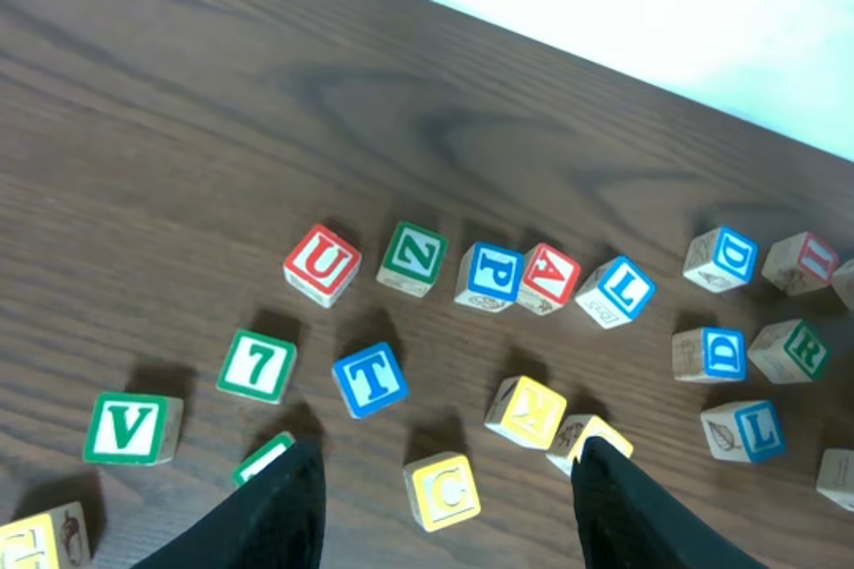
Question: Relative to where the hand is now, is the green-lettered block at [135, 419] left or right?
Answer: Left.

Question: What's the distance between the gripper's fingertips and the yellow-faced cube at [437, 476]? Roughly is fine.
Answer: Approx. 17 cm.

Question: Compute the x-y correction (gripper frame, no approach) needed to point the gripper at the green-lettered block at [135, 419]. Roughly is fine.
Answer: 14 cm to the left, then 8 cm down.

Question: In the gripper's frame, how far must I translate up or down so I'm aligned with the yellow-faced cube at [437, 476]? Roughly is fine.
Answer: 13 cm down.

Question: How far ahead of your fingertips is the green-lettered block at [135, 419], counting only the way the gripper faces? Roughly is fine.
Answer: Approx. 11 cm.

